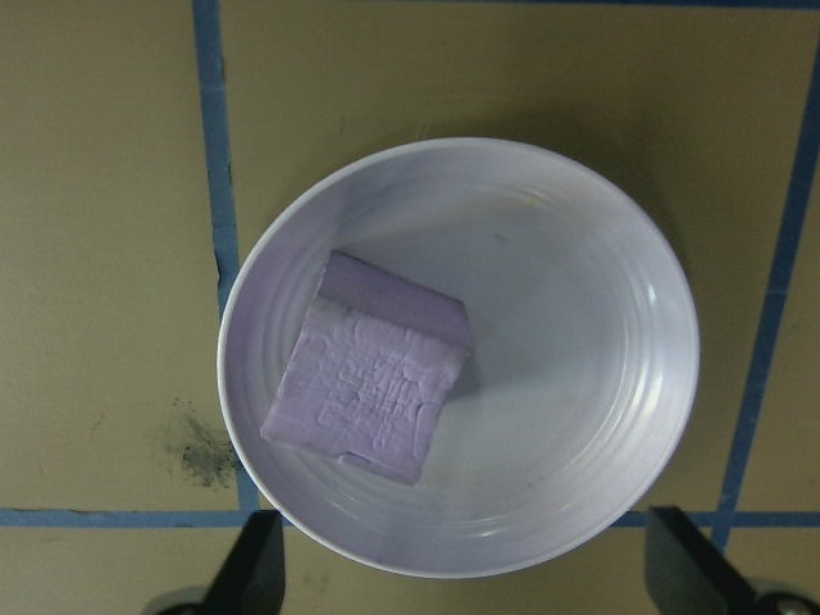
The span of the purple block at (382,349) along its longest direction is 7.8cm.
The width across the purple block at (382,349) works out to 5.5cm.
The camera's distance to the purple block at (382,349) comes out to 20.5cm.
